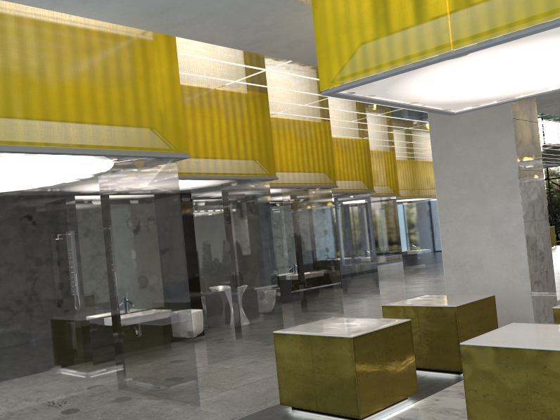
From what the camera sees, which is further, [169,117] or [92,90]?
[169,117]

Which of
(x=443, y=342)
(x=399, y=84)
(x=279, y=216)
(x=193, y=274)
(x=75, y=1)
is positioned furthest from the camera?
(x=279, y=216)

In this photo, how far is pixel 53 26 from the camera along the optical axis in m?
7.65

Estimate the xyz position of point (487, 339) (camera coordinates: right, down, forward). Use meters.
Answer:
(2.24, 1.45, 7.26)

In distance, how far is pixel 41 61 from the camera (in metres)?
7.45

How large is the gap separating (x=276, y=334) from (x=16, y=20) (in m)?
5.51

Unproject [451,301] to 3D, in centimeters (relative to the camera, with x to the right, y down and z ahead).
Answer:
(280, 156, 1092)

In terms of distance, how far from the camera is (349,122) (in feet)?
65.6

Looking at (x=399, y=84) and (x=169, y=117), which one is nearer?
(x=399, y=84)

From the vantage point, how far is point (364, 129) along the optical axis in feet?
71.8

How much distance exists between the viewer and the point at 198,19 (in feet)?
25.4

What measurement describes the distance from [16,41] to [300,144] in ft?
37.9

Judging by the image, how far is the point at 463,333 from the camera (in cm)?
1040

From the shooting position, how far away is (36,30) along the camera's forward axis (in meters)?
7.44

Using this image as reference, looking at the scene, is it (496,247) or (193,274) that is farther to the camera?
(193,274)

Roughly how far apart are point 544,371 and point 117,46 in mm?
6575

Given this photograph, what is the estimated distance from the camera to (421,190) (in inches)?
1343

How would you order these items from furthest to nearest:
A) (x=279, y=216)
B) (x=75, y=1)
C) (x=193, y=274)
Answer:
(x=279, y=216) > (x=193, y=274) > (x=75, y=1)

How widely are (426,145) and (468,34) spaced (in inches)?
885

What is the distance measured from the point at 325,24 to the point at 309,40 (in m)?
1.98

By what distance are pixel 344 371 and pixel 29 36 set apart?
233 inches

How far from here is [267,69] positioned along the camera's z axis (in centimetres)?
1264

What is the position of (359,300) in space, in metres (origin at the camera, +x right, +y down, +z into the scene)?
(2.71, 3.24, 22.23)
